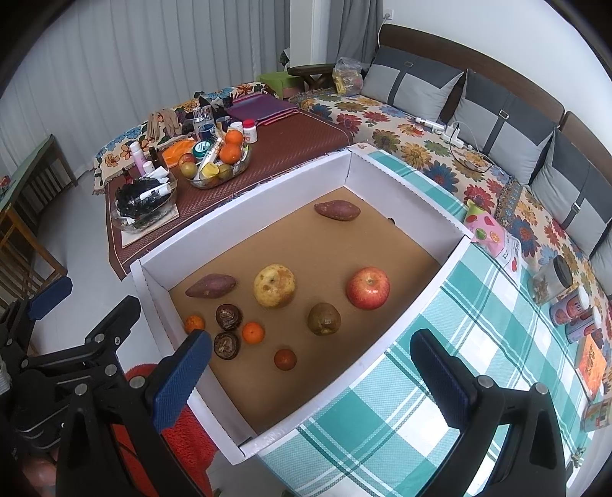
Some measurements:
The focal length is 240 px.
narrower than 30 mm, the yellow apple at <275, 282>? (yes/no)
no

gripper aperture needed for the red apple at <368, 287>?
67 mm

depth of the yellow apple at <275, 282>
339 mm

